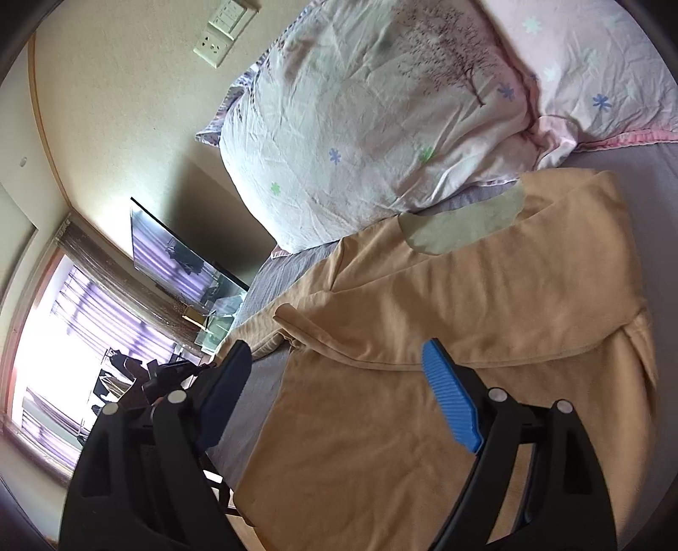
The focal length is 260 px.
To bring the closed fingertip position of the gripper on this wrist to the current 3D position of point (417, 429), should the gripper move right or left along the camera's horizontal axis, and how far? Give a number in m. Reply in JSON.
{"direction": "right", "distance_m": 0.063}

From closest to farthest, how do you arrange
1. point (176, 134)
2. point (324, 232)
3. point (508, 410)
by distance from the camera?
point (508, 410)
point (324, 232)
point (176, 134)

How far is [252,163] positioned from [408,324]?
1.172 ft

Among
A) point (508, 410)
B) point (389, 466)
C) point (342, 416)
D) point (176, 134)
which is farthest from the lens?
point (176, 134)

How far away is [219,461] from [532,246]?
51.2cm

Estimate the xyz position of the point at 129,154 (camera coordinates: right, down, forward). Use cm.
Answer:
(-80.9, -47.3, 68.3)

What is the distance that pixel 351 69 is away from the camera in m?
0.22

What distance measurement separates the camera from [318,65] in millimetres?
234

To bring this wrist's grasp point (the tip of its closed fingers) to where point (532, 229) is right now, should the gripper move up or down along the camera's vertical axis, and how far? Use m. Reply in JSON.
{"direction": "up", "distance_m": 0.082}

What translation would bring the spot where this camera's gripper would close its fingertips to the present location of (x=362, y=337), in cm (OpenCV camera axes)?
(2.6, 2.9, 14.9)

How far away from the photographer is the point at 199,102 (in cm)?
46.6

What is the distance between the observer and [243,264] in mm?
1099

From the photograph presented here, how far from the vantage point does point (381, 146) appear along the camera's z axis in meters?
0.28

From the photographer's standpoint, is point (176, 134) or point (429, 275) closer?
point (429, 275)

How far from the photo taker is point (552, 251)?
169mm

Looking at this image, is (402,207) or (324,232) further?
(324,232)

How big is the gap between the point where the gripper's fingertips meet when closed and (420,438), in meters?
0.12

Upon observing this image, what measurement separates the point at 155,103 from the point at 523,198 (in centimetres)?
86.4

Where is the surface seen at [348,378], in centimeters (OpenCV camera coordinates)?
(1.1, 10.6, 25.8)

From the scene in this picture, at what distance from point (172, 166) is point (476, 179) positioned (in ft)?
2.91

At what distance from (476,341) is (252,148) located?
0.41m

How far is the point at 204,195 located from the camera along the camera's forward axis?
0.79 meters

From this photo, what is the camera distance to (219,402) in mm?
78

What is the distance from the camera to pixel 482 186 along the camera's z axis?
0.911 ft

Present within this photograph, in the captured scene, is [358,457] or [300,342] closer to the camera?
[358,457]

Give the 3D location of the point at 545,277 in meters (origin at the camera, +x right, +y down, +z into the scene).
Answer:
(0.172, 0.001, 0.164)

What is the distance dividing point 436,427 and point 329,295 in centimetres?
22.4
